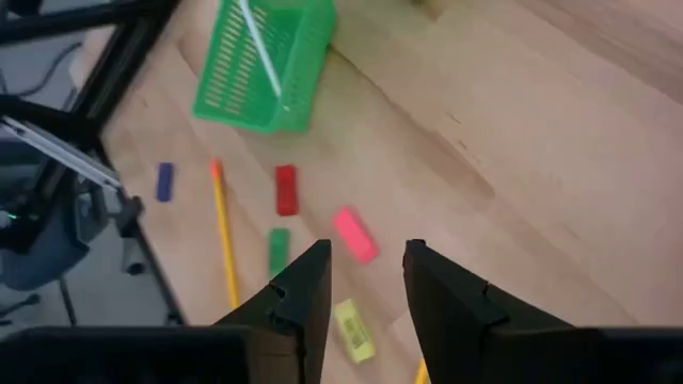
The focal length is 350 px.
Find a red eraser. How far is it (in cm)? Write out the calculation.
Pixel: (347, 223)
Opposite edges: (338, 212), (372, 259)
Size in pixels = √((372 − 338)² + (259 − 212)²) = 58 px
Physical size ≈ 5.1 cm
Depth = focal length × physical size ÷ size in pixels = 350 × 5.1 ÷ 58 = 30.8 cm
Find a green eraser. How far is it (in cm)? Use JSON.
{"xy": [279, 250], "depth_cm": 33.8}
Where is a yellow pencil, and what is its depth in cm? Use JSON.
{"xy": [217, 166], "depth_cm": 39.4}
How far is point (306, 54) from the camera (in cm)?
30.8
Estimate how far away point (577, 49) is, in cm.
23.9
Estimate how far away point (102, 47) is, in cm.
55.4
